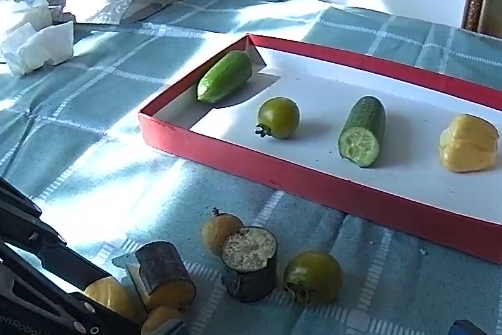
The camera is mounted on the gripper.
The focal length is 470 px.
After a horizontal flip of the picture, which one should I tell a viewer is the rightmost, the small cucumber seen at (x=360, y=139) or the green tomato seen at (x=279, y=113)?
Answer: the green tomato
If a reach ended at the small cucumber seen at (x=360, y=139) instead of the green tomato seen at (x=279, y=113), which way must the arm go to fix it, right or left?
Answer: left
